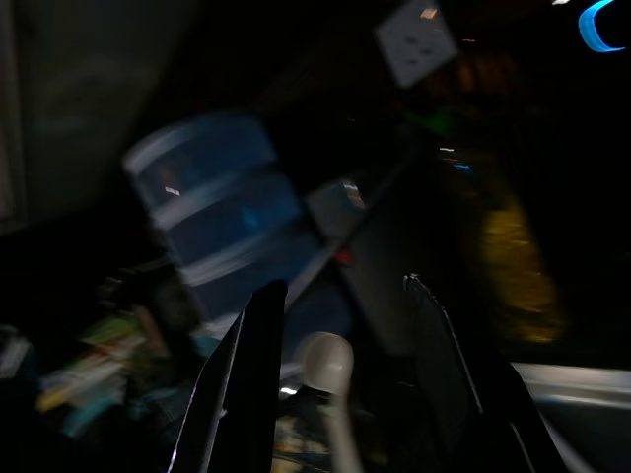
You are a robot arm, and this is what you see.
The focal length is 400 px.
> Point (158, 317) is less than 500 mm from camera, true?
nope
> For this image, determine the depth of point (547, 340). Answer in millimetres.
Its depth is about 403 mm.
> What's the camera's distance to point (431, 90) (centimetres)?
Looks like 46.0 cm.
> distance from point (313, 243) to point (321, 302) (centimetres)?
Best guess: 9.4 cm.
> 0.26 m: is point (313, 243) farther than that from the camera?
yep
